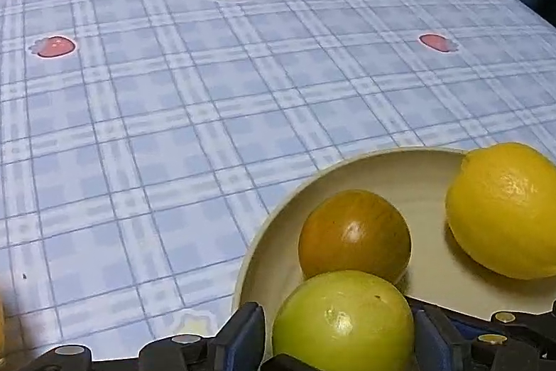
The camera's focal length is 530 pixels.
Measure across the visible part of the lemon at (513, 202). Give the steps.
Real span ≈ 5.9 cm
Opposite edges: (513, 143), (513, 278)
Span in the image = 278 - 143 = 135 px
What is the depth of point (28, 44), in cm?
29.1
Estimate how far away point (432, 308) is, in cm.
14.8
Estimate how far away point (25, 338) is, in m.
0.175
